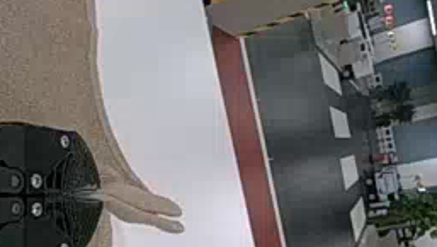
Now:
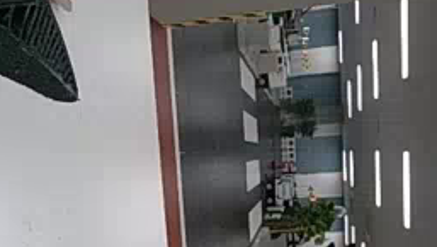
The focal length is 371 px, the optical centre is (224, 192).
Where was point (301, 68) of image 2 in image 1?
[388, 51]
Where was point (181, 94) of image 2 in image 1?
[262, 101]
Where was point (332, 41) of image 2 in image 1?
[421, 14]
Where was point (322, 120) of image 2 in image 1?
[420, 101]
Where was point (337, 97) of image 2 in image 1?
[435, 74]
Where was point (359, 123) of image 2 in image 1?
out of view
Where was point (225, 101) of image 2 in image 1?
[309, 100]
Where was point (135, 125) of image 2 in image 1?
[201, 126]
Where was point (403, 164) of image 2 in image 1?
out of view
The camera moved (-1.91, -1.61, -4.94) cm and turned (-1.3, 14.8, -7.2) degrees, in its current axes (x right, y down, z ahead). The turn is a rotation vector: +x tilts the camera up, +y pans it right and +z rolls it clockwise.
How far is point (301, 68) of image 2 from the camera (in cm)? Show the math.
Match in image 1: (388, 51)
Lens distortion: small
Corrected for the turn = (388, 51) rotated by (1.3, -14.8, 7.2) degrees = (299, 67)
Shift in x = 299 - 301 = -2 px, too small to triangulate
Estimated depth ≈ 1054.0 cm
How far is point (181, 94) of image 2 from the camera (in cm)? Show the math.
Match in image 1: (262, 101)
Lens distortion: small
Corrected for the turn = (262, 101) rotated by (1.3, -14.8, 7.2) degrees = (178, 91)
Shift in x = 178 - 181 = -3 px, too small to triangulate
Estimated depth ≈ 346.0 cm
